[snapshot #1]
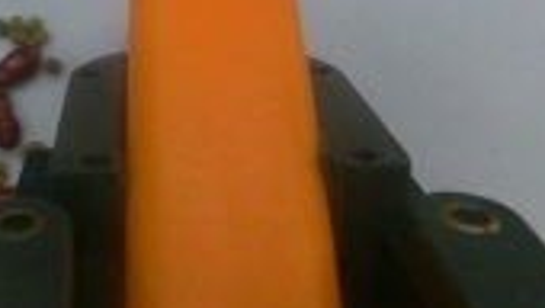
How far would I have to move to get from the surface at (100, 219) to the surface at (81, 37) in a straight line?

roughly 12.1 cm

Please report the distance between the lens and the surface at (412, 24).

Depth: 21.3 cm.

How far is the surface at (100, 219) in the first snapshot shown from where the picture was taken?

Its depth is about 7.2 cm.

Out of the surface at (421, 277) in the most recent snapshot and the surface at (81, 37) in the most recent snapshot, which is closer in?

The surface at (421, 277) in the most recent snapshot, by the look of it.

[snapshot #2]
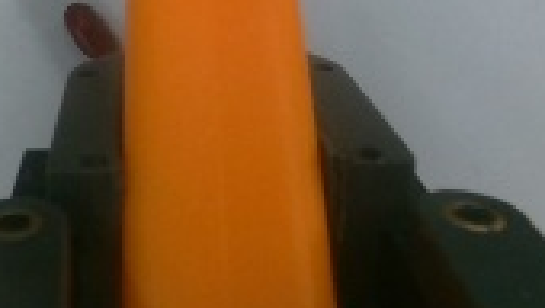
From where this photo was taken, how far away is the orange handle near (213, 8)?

Its depth is about 8.2 cm.

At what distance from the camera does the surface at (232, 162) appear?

7.7 cm or so.

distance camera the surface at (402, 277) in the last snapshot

About 7.8 cm from the camera.

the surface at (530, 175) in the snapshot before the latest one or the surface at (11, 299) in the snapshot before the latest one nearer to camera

Pretty sure it's the surface at (11, 299) in the snapshot before the latest one.

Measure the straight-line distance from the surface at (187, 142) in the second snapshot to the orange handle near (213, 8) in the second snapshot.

My estimate is 1.7 cm.

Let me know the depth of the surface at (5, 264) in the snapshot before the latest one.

Estimated at 6.1 cm.

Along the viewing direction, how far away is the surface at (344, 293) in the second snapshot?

Around 8.4 cm.

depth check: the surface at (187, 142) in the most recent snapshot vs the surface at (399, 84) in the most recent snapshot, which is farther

The surface at (399, 84) in the most recent snapshot.

